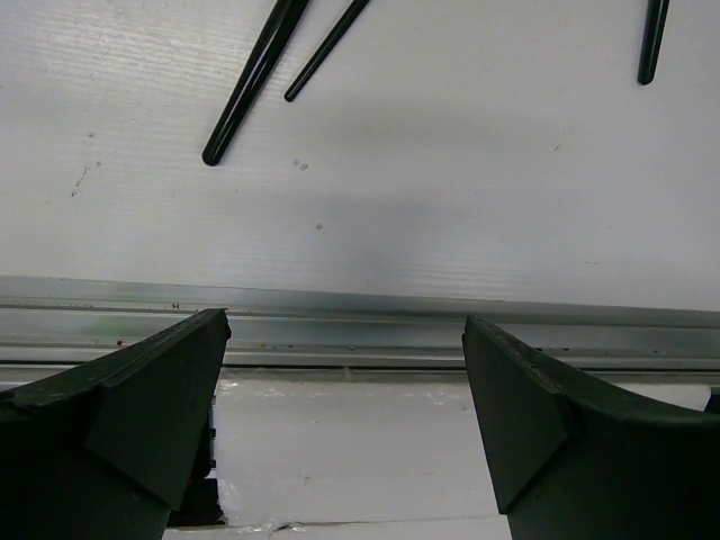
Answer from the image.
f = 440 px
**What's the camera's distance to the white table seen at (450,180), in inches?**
11.1 in

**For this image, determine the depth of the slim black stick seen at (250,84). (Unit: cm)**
24.1 cm

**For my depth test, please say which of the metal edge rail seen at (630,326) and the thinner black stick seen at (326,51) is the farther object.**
the metal edge rail

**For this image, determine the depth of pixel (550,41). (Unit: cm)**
25.9 cm

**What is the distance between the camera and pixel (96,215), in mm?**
262 mm

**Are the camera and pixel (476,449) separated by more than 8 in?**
yes

